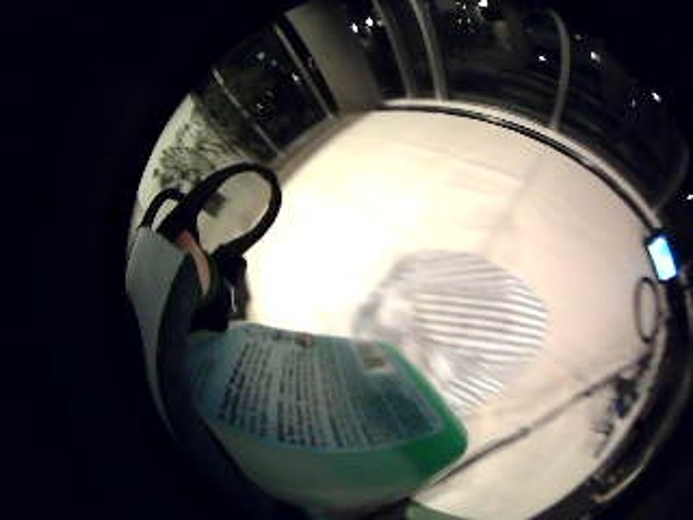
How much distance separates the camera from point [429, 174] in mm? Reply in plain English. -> Depth: 362 millimetres.
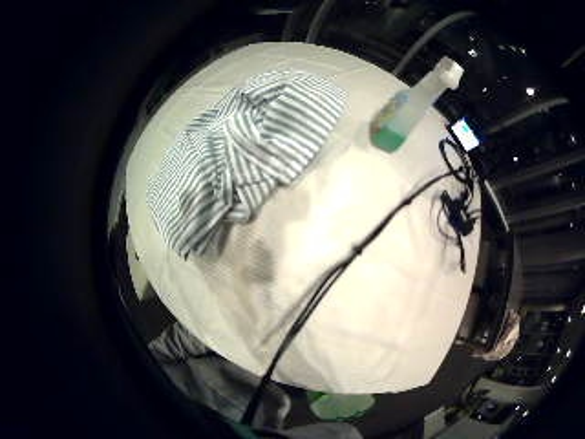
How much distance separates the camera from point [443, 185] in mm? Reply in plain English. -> Depth: 289 millimetres.
